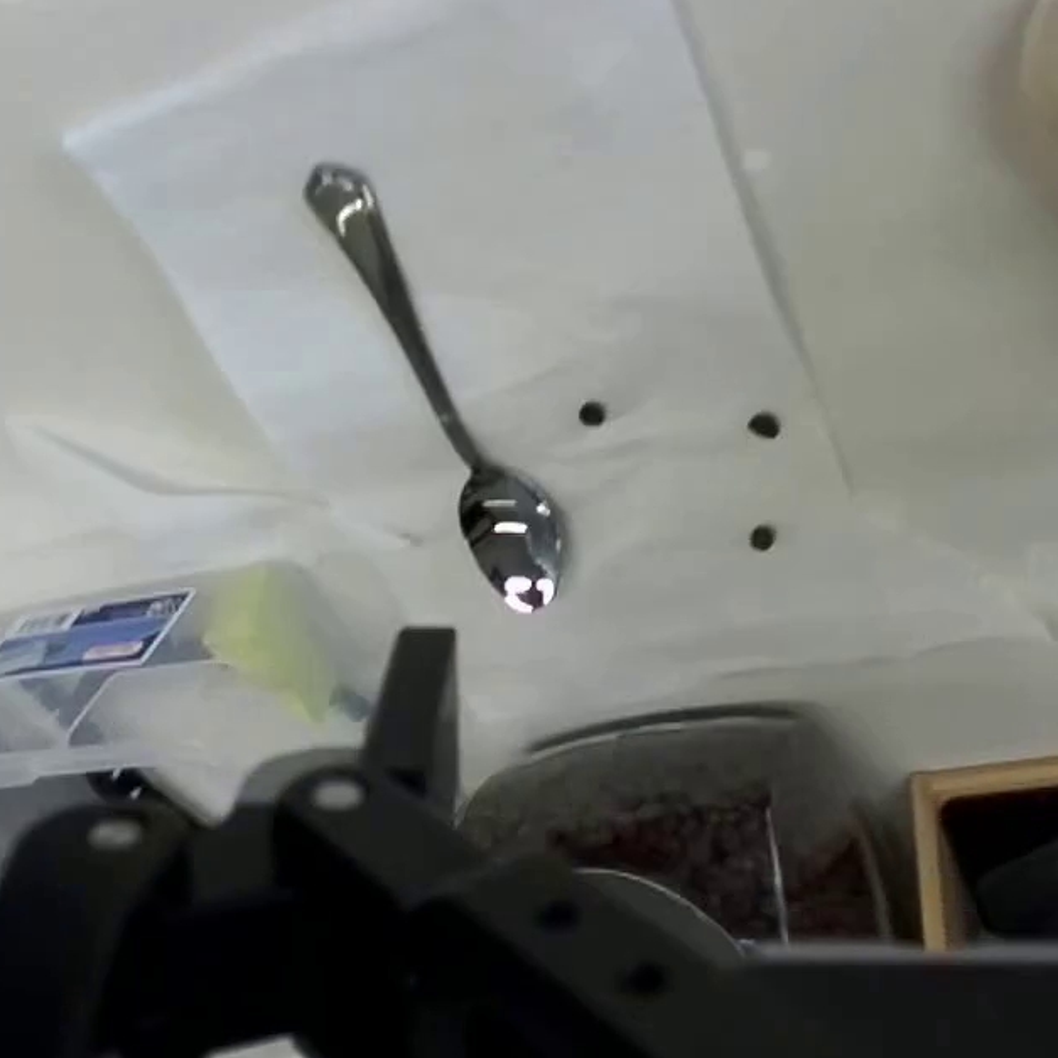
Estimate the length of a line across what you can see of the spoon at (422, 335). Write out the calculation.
True span ≈ 16.3 cm
Edges: (342, 165), (548, 602)
Apparent span = √((548 - 342)² + (602 - 165)²) = 483 px
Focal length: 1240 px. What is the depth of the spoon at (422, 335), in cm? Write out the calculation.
Depth = focal length · true span / apparent span = 1240 · 16.3 / 483 = 41.8 cm
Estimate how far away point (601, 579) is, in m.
0.455
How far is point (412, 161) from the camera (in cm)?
35.1
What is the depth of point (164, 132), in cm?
35.7
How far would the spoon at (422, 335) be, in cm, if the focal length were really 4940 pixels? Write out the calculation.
Depth = focal length · true span / apparent span = 4940 · 16.3 / 483 = 166.7 cm
